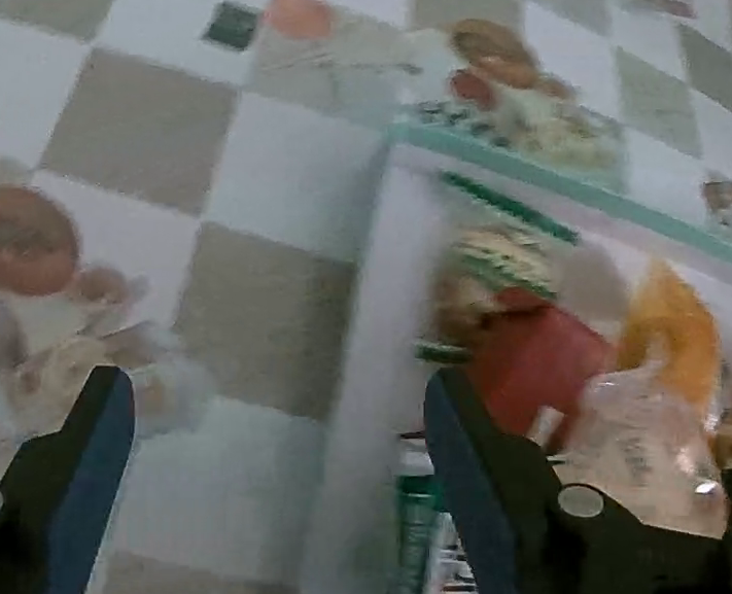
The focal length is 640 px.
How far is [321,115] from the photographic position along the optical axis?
0.255m

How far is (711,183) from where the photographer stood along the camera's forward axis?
33.7cm

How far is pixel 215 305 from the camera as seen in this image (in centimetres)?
22.0

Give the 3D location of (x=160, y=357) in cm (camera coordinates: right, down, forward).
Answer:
(-7.0, 2.2, 20.9)

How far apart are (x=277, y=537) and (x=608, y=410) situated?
0.117 m

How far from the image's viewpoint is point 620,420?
0.183 m

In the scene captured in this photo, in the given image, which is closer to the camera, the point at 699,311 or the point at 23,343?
the point at 23,343

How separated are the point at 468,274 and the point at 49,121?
170 millimetres

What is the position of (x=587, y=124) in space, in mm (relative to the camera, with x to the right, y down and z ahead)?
(119, -87, 310)

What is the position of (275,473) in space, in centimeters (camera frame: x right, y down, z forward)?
(-3.0, 6.2, 21.3)

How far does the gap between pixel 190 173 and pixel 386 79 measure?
10.1cm

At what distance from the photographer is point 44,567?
0.218ft

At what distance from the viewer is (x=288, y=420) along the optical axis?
219 mm

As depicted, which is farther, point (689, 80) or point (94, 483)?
point (689, 80)

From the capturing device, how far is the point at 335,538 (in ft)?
0.692

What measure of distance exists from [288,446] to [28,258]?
4.47 inches

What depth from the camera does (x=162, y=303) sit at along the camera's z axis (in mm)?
214

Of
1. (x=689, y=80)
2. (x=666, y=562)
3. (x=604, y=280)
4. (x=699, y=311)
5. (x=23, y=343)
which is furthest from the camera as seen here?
(x=689, y=80)

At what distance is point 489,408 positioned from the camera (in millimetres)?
202

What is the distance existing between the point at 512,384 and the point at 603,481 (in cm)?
4.5

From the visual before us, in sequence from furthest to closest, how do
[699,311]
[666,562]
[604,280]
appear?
[604,280]
[699,311]
[666,562]

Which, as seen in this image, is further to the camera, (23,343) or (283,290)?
(283,290)

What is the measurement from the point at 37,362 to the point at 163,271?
5.6cm
